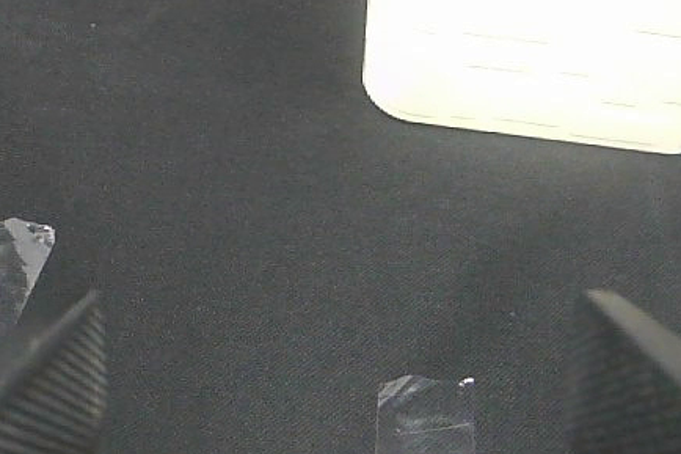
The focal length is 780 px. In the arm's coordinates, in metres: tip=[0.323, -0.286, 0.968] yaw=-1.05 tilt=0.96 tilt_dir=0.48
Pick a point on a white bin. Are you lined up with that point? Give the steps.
White bin: pixel (573, 14)
Where the gripper would land if lowered straight down: below the picture
Offset right in the picture ≈ 0.129 m
Offset up in the picture ≈ 0.226 m
Picture right, in the arm's axes = (cos(yaw), sin(yaw)) = (cos(-1.05), sin(-1.05)) = (0.498, -0.867)
Picture up, in the arm's axes = (-sin(yaw), cos(yaw)) = (0.867, 0.498)
Move = offset right × picture right + offset up × picture up = 0.129 × (0.498, -0.867) + 0.226 × (0.867, 0.498) = (0.260, 0.001) m
Goal = tip + move = (0.323, -0.286) + (0.260, 0.001) = (0.583, -0.285) m
Distance to move = √(0.260² + 0.001²) = 0.260 m
Lined up (within 0.02 m)? 0.260 ≥ 0.02, so no
